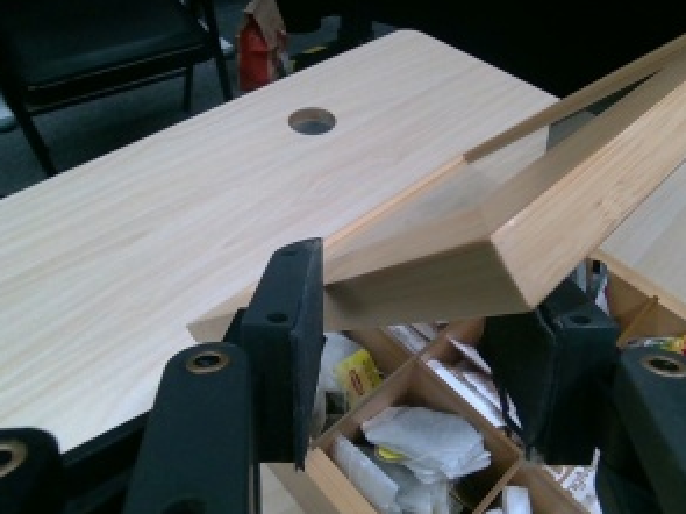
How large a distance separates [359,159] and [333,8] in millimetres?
1400

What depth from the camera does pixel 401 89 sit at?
57.4 cm

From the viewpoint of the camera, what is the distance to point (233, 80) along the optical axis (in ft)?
5.61

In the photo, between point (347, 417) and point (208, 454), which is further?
point (347, 417)

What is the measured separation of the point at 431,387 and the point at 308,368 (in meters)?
0.19

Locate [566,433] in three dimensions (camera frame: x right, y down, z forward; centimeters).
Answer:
(3.4, 2.7, 7.6)

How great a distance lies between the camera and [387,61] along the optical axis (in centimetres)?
61.5

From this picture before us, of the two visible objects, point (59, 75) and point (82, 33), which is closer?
point (59, 75)

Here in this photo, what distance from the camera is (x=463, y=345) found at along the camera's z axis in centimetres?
28.2

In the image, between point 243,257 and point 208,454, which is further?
point 243,257

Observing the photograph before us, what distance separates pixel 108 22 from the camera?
109.3 cm

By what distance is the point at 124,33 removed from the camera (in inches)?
41.77

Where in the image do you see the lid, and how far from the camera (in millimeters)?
(522, 229), 71 millimeters

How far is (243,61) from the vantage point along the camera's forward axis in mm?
1604

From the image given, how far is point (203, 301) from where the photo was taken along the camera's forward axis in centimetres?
37.4

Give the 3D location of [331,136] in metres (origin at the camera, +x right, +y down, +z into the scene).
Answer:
(-0.011, -0.123, 0.514)

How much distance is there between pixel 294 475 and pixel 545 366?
20.9cm

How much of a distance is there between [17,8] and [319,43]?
0.96 meters
